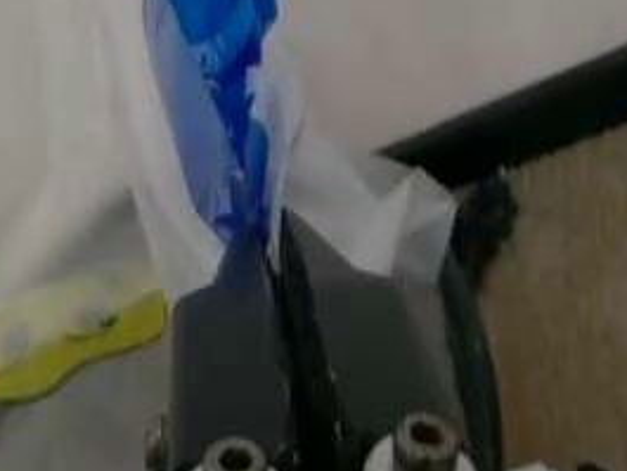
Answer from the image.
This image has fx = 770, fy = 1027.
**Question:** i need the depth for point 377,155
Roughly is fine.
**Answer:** Around 59 centimetres.

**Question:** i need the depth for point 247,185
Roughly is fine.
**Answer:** Around 14 centimetres.

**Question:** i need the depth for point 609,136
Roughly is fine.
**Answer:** Around 58 centimetres.

